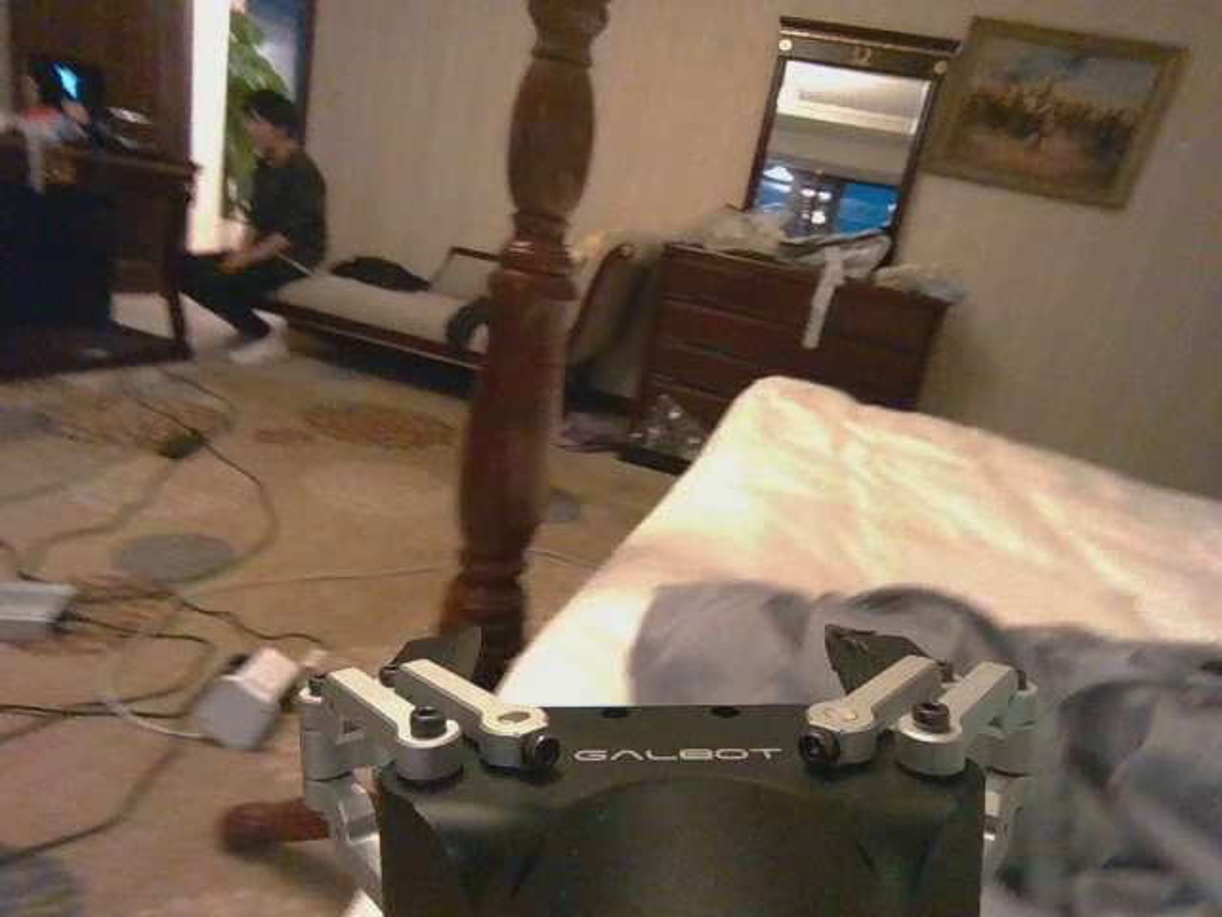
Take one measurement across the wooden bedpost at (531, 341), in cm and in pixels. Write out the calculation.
Real size ≈ 7.3 cm
Edges: (490, 335), (564, 346)
Apparent size = sqrt((564 - 490)^2 + (346 - 335)^2) = 75 px
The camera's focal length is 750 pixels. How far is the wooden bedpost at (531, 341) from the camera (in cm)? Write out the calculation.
Distance from the camera = focal length * real size / apparent size = 750 * 7.3 / 75 = 73.0 cm
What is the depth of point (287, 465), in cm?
237.4
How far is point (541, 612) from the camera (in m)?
1.81
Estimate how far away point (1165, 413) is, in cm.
331.8
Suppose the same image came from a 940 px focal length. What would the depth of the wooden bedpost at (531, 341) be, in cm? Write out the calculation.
Distance from the camera = focal length * real size / apparent size = 940 * 7.3 / 75 = 91.5 cm
